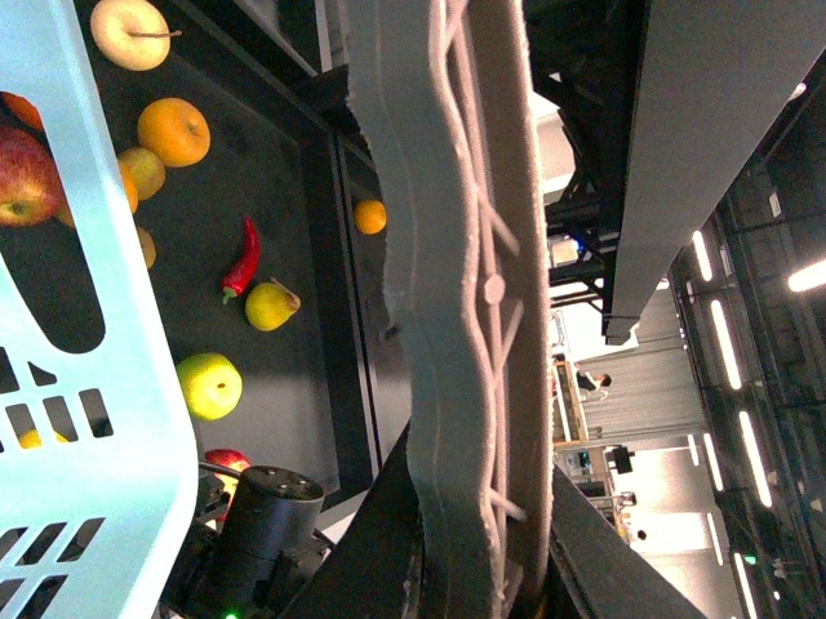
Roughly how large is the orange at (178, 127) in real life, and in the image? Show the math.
Actual span ~ 7.6 cm
Edges: (156, 154), (195, 108)
Span in the image = sqrt((195 - 156)**2 + (154 - 108)**2) = 60 px
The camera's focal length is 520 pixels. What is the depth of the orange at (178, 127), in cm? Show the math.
Depth = focal length * actual span / span in the image = 520 * 7.6 / 60 = 65.9 cm
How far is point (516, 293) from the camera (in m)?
0.069
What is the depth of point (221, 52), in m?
0.723
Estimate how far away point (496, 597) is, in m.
0.064
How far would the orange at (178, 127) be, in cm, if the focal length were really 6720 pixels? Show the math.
Depth = focal length * actual span / span in the image = 6720 * 7.6 / 60 = 851.2 cm
